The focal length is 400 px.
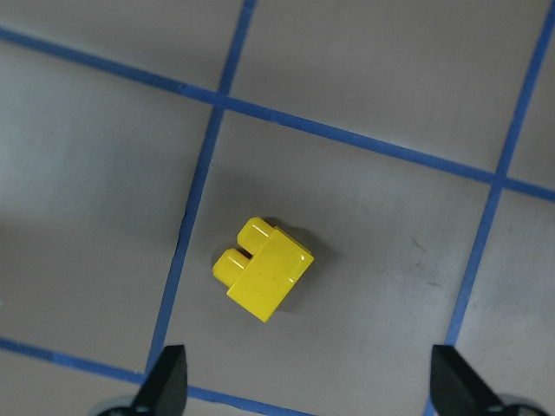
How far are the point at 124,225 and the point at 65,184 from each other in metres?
0.058

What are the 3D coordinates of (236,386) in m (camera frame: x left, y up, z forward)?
(0.037, -0.151, 0.342)

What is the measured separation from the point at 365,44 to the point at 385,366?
26.9 cm

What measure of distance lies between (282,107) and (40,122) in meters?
0.195

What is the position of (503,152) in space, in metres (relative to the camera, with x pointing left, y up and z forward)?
(-0.186, 0.047, 0.334)

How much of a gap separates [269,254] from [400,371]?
158mm

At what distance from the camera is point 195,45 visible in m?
0.322

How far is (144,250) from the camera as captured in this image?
0.333 m

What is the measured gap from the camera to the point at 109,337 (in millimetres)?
337

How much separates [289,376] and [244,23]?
0.294 metres

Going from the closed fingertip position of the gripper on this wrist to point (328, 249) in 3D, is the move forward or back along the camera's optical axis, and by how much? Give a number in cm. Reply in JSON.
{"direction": "forward", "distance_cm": 17.6}

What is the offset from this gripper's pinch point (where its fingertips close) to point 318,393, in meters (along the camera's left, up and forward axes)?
(-0.021, -0.100, 0.184)

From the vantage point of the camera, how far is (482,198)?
336 mm

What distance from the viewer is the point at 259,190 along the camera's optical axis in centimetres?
33.1

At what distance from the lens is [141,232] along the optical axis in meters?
0.332

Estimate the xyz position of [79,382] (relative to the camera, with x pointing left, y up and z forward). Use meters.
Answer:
(0.169, -0.146, 0.339)

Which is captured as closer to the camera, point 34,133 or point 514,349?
point 34,133

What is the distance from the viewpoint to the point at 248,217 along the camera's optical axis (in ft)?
1.091

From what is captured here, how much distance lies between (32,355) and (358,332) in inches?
10.84

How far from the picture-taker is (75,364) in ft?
1.108

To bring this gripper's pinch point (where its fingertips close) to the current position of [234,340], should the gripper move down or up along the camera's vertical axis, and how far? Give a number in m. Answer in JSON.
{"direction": "down", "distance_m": 0.053}

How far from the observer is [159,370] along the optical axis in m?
0.127

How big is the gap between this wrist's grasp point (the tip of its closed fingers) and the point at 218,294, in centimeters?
18.8
